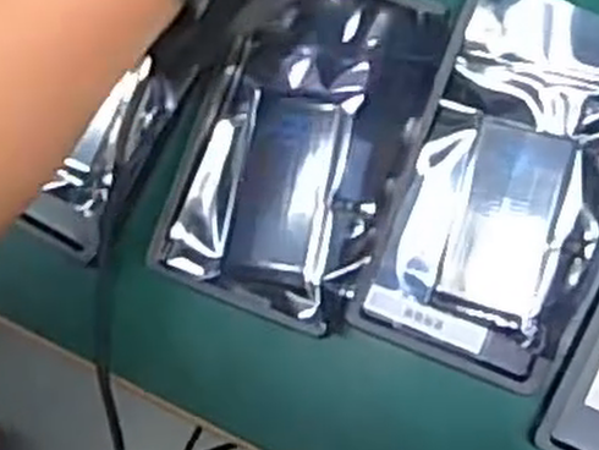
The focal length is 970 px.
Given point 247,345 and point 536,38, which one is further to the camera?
point 536,38

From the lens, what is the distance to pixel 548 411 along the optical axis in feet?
1.371

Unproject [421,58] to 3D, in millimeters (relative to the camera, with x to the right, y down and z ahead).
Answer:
(53, -73, 427)

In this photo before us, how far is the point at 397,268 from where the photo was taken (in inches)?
17.09

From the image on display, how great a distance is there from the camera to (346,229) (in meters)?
0.438

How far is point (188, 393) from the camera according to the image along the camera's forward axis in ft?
1.499

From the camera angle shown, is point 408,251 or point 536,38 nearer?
point 408,251

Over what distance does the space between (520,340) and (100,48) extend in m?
0.215

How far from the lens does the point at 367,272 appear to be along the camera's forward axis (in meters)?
0.437

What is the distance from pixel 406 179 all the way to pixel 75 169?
155 millimetres

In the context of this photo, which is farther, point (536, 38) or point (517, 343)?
point (536, 38)

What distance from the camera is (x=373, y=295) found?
1.436 ft

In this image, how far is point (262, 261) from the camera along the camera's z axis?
0.447 metres

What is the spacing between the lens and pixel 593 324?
41.8 centimetres

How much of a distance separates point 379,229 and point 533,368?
0.300 ft

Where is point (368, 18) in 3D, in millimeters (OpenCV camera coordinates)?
(31, -92, 436)

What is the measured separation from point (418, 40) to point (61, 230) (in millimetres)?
190

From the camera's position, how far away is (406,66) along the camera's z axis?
16.91 inches

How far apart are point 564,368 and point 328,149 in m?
0.143

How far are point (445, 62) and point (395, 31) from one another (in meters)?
0.026

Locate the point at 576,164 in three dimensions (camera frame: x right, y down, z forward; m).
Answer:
(0.120, -0.026, 0.417)
